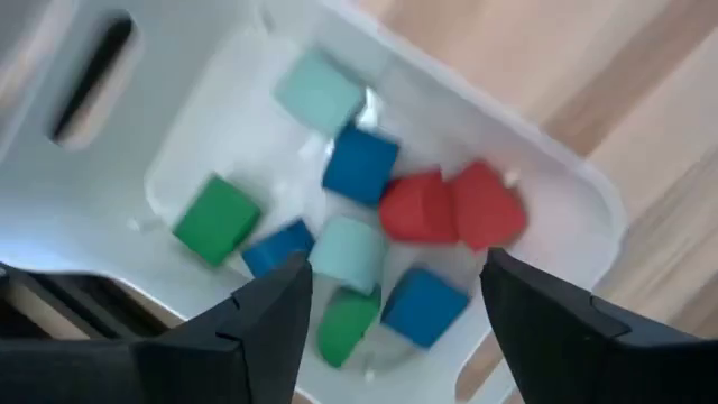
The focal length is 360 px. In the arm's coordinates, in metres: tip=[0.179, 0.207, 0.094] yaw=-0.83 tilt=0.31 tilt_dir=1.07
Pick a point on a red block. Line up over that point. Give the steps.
Red block: at (415, 205)
Spot straight below the gripper: (398, 238)
Error right in the picture ~ 0.009 m
Error up in the picture ~ 0.015 m
Picture right, in the arm's axes = (cos(yaw), sin(yaw)) = (cos(-0.83), sin(-0.83)) = (0.675, -0.738)
Picture up, in the arm's axes = (-sin(yaw), cos(yaw)) = (0.738, 0.675)
Move = error right * picture right + error up * picture up = 0.009 * (0.675, -0.738) + 0.015 * (0.738, 0.675) = (0.017, 0.003) m
Goal = tip + move = (0.179, 0.207) + (0.017, 0.003) = (0.196, 0.210) m
Length of the move = sqrt(0.017**2 + 0.003**2) = 0.017 m
Lined up to begin with (within 0.02 m)? 0.017 < 0.02, so yes
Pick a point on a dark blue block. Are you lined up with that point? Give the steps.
Dark blue block: at (265, 256)
Spot straight below the gripper: (398, 238)
Error right in the picture ~ -0.067 m
Error up in the picture ~ -0.010 m
Picture right, in the arm's axes = (cos(yaw), sin(yaw)) = (cos(-0.83), sin(-0.83)) = (0.675, -0.738)
Picture up, in the arm's axes = (-sin(yaw), cos(yaw)) = (0.738, 0.675)
Move = error right * picture right + error up * picture up = -0.067 * (0.675, -0.738) + (-0.010) * (0.738, 0.675) = (-0.053, 0.043) m
Goal = tip + move = (0.179, 0.207) + (-0.053, 0.043) = (0.126, 0.250) m
Length of the move = sqrt((-0.053)**2 + 0.043**2) = 0.068 m
Lined up (within 0.02 m)? 0.068 >= 0.02, so no
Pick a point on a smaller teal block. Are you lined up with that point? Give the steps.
Smaller teal block: at (320, 94)
Spot straight below the gripper: (398, 238)
Error right in the picture ~ -0.040 m
Error up in the picture ~ 0.072 m
Picture right, in the arm's axes = (cos(yaw), sin(yaw)) = (cos(-0.83), sin(-0.83)) = (0.675, -0.738)
Picture up, in the arm's axes = (-sin(yaw), cos(yaw)) = (0.738, 0.675)
Move = error right * picture right + error up * picture up = -0.040 * (0.675, -0.738) + 0.072 * (0.738, 0.675) = (0.026, 0.078) m
Goal = tip + move = (0.179, 0.207) + (0.026, 0.078) = (0.205, 0.285) m
Length of the move = sqrt(0.026**2 + 0.078**2) = 0.082 m
Lined up (within 0.02 m)? 0.082 >= 0.02, so no
